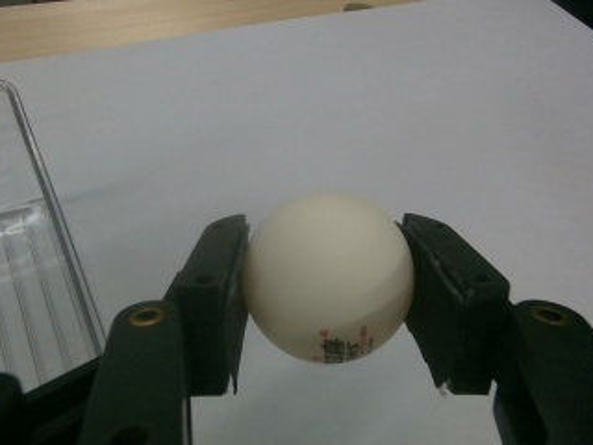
I'm trying to tell which is farther from the camera, the spot at column 412, row 43 or the spot at column 138, row 356.
Answer: the spot at column 412, row 43
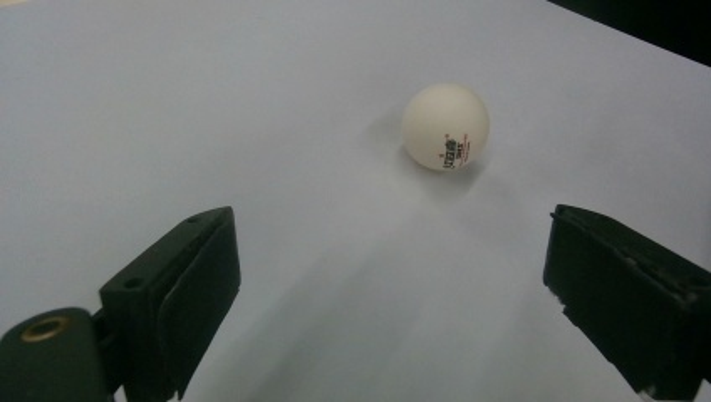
I'm trying to tell which is farther from the camera, the spot at column 213, row 143 or the spot at column 544, row 302.
Answer: the spot at column 213, row 143
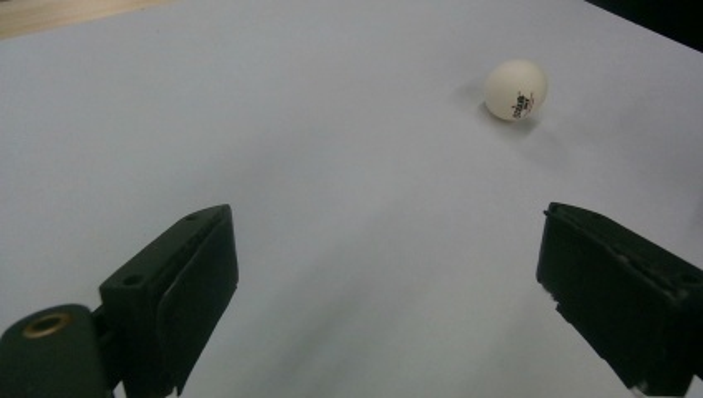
I'm trying to tell which is farther from the camera, the spot at column 504, row 120 or the spot at column 98, row 184.
Answer: the spot at column 504, row 120
